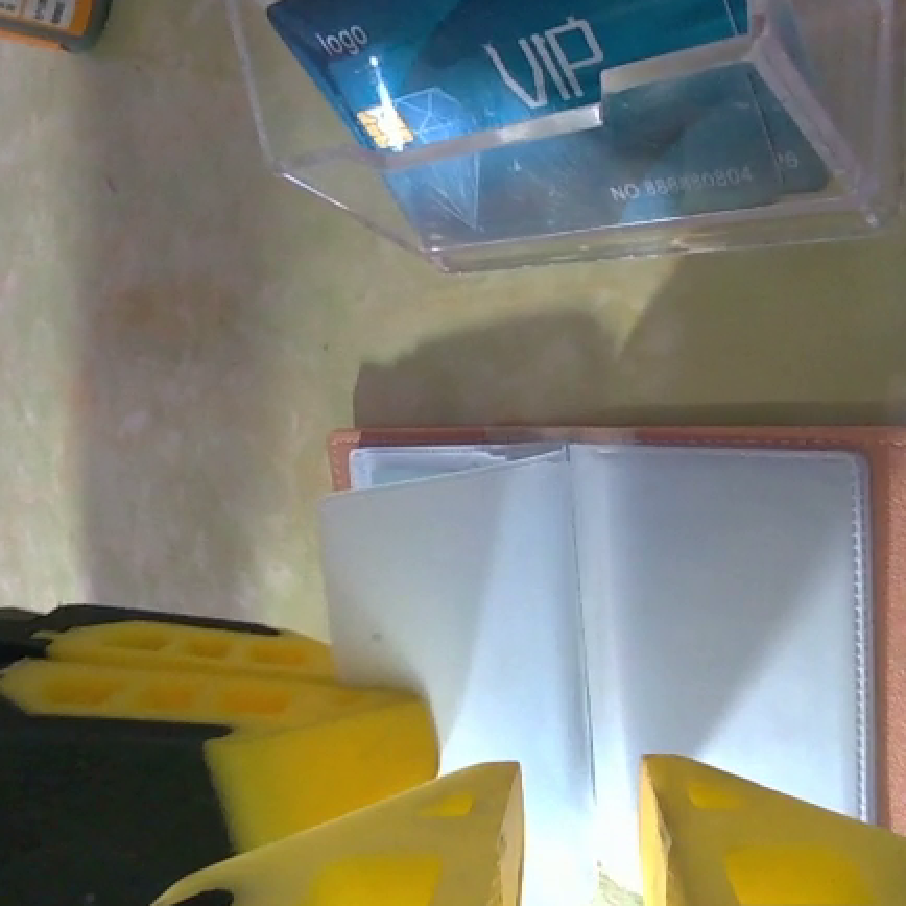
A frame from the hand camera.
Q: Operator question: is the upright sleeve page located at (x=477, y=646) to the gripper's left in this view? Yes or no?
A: yes
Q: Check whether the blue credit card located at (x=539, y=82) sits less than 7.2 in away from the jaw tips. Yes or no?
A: yes
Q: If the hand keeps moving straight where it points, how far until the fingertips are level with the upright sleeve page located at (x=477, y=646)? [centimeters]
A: 5.1 cm along the approach axis.
